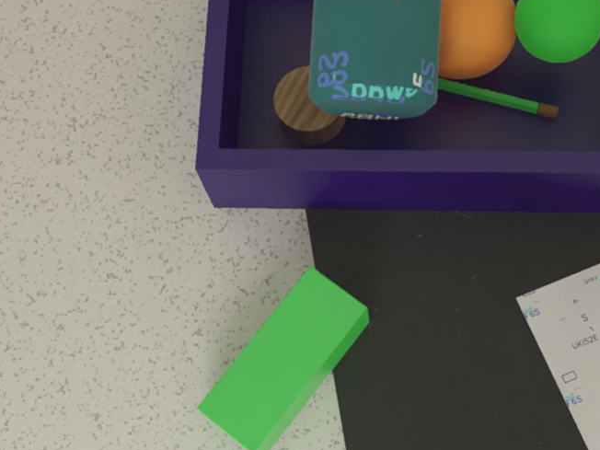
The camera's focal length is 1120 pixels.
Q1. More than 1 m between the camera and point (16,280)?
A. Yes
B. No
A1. B.

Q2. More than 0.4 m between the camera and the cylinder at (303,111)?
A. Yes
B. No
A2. A.

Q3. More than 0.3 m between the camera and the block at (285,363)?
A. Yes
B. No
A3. A.

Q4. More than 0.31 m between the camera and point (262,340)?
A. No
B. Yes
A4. B.

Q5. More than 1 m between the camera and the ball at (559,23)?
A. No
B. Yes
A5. A.

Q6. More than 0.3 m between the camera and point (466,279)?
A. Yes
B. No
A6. A.

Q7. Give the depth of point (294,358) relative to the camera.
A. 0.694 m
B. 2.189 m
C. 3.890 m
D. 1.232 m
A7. A.

